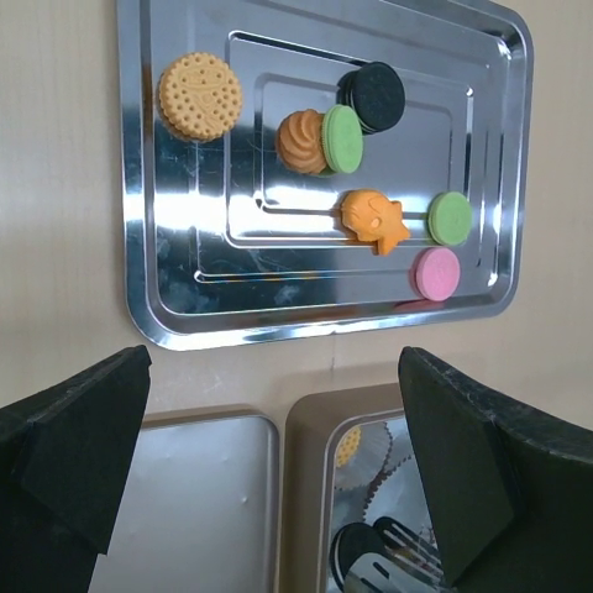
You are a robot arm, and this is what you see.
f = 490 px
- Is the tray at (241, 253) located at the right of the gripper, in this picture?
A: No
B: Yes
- A
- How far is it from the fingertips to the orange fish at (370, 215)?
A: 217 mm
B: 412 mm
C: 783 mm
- A
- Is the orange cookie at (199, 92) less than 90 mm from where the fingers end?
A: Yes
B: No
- B
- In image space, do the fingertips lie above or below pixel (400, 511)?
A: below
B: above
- B
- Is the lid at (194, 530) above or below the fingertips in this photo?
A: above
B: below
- B
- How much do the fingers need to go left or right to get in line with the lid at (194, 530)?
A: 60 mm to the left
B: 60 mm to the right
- A
